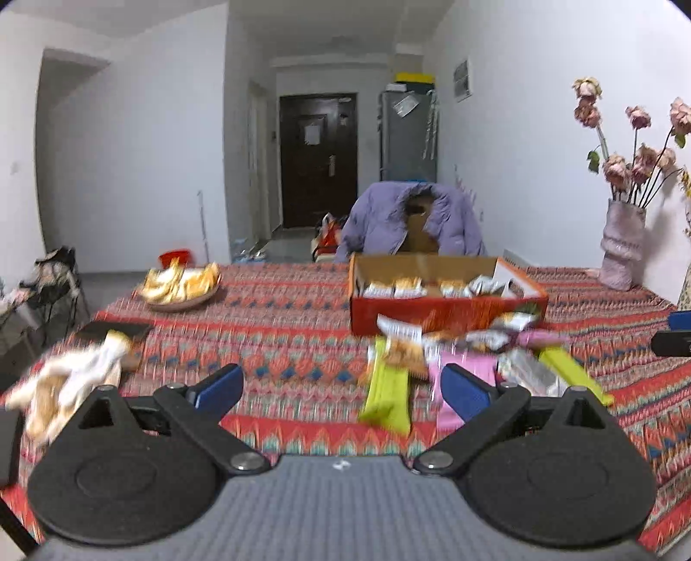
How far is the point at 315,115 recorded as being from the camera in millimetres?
4349

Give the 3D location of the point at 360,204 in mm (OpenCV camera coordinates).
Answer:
(81, -377, 1429)

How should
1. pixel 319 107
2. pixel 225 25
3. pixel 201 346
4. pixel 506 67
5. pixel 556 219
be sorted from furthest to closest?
pixel 319 107 > pixel 225 25 > pixel 506 67 > pixel 556 219 > pixel 201 346

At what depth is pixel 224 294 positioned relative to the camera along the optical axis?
0.643 metres

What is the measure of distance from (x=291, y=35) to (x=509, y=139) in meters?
3.192

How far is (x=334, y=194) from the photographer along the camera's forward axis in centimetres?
481.7

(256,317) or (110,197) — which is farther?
(110,197)

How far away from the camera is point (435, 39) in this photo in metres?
2.442

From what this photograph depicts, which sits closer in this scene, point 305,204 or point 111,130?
point 111,130

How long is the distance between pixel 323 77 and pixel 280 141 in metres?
1.193

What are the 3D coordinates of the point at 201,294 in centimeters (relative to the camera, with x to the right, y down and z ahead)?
(-26.7, 1.4, 57.1)

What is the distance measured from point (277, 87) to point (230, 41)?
2028 millimetres

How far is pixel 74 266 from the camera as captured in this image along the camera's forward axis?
1.679 meters

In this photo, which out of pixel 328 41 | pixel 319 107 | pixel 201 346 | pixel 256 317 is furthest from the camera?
pixel 319 107

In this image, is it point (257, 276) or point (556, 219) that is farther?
point (556, 219)

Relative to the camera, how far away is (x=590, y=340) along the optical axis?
43.4 cm

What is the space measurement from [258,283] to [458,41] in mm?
2531

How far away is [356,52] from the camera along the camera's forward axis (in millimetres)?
3678

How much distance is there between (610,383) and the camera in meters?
0.325

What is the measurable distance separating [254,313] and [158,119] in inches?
113.23

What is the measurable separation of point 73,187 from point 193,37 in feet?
6.777

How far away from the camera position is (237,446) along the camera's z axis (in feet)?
0.210

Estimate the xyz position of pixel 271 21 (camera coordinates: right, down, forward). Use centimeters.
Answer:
(-79.0, -292.6, 257.8)
